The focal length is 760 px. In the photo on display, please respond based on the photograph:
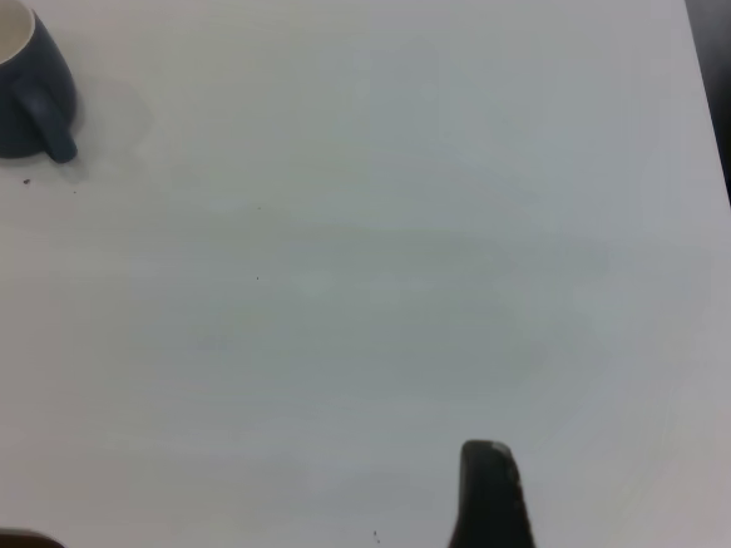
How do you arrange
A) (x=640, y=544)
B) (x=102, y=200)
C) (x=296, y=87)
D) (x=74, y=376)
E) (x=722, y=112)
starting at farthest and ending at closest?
(x=722, y=112) > (x=296, y=87) > (x=102, y=200) > (x=74, y=376) > (x=640, y=544)

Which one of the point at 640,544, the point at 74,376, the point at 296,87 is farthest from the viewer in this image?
the point at 296,87

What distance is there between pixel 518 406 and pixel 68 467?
0.28m

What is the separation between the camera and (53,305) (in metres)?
0.51

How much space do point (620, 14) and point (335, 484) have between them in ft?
1.53

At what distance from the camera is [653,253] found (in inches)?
21.32

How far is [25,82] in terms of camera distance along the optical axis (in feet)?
1.66

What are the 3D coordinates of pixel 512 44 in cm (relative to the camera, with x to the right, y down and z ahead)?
(12.1, -19.0, 63.8)

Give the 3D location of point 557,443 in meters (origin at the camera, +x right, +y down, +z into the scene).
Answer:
(0.118, 0.105, 0.471)

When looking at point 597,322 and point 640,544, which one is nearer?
point 640,544

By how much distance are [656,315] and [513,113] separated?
193 millimetres

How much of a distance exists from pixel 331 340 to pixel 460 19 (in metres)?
0.32

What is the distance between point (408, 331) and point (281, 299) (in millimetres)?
88

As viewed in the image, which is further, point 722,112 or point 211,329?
point 722,112

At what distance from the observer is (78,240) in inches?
20.96

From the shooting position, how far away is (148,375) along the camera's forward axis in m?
0.48

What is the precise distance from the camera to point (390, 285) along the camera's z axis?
52.2cm

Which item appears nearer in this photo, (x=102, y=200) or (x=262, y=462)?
(x=262, y=462)

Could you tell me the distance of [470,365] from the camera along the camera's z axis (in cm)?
49.5

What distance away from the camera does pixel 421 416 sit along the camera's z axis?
0.48 metres

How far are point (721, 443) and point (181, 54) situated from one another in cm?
48.6

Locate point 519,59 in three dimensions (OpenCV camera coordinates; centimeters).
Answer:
(12.6, -17.5, 63.0)

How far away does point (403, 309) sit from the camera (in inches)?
20.23
